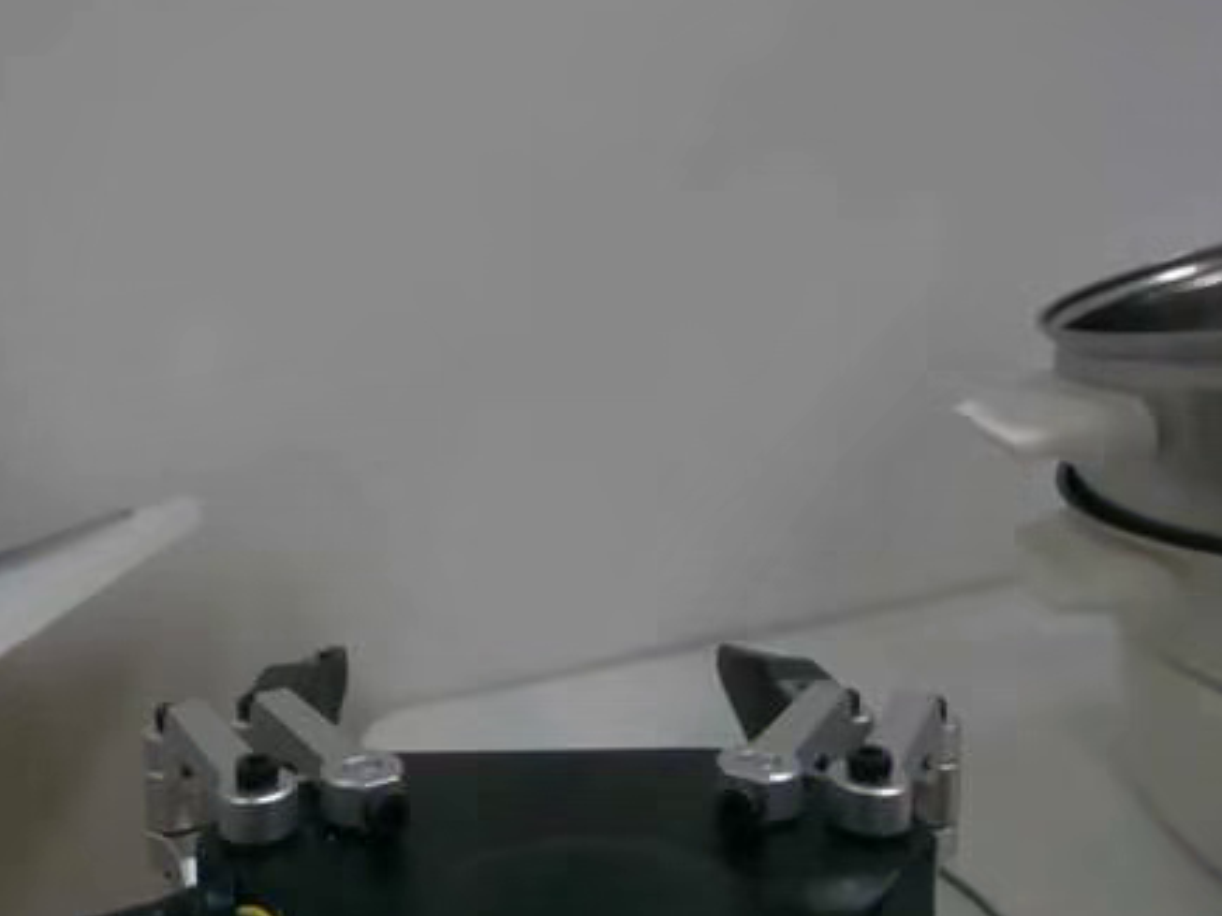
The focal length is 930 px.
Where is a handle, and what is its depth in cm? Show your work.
Pixel: (1049, 417)
Edges: (959, 408), (1157, 430)
Size in pixels = √((1157 - 959)² + (430 - 408)²) = 199 px
True size ≈ 7.5 cm
Distance = focal length × true size / size in pixels = 930 × 7.5 / 199 = 35.1 cm
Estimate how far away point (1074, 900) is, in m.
0.361
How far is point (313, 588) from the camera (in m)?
0.735
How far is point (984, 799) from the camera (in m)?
0.435
